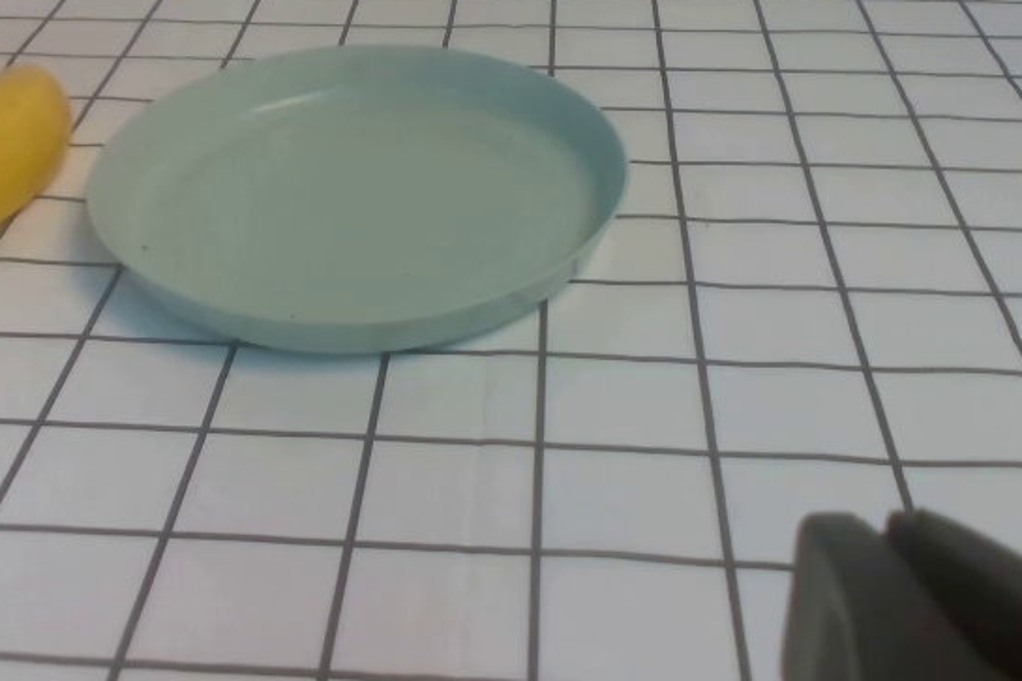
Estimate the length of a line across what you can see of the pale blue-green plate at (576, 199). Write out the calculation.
Physical size ≈ 18.7 cm
Edge pixels: (87, 199), (619, 199)
Size in pixels = 619 − 87 = 532 px
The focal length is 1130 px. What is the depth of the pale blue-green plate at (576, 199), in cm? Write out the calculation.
Distance from the camera = focal length × physical size ÷ size in pixels = 1130 × 18.7 ÷ 532 = 39.7 cm
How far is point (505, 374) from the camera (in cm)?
35.3
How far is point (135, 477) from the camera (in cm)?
32.3
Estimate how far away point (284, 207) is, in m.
0.419
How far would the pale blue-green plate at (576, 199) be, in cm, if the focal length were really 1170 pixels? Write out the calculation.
Distance from the camera = focal length × physical size ÷ size in pixels = 1170 × 18.7 ÷ 532 = 41.1 cm
